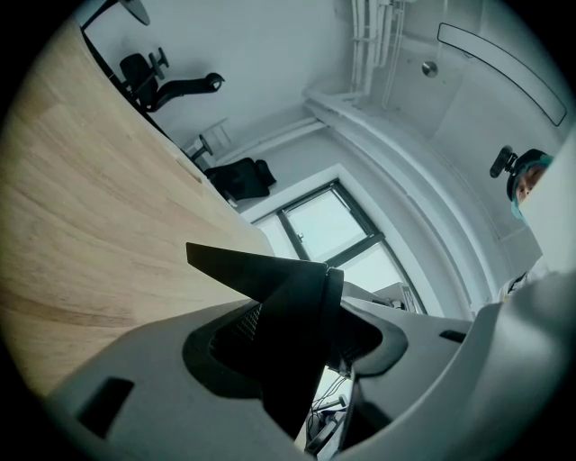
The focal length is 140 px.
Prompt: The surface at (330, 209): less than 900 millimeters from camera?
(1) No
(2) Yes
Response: 1

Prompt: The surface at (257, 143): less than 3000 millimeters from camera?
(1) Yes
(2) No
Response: 1

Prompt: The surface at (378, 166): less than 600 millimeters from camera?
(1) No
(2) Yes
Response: 1

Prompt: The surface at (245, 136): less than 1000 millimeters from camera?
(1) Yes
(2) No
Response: 2

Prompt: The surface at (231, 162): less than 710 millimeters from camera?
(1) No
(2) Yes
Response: 1

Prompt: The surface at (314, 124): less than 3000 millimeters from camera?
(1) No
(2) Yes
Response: 2

